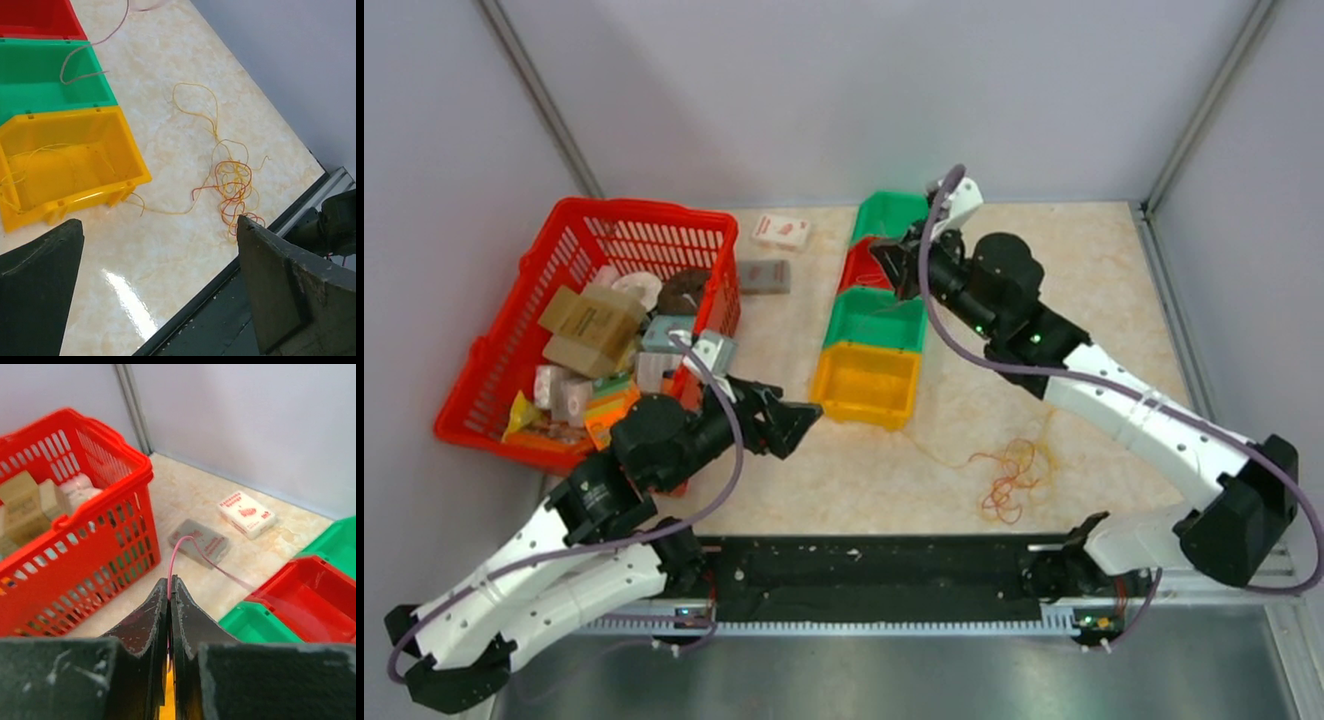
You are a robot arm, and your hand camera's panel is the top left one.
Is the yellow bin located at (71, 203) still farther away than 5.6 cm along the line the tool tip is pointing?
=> Yes
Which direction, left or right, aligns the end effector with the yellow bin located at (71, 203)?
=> Left
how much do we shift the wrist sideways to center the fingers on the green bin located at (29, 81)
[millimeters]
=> Left 200 mm
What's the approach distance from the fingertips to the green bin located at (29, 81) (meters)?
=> Approximately 0.339 m
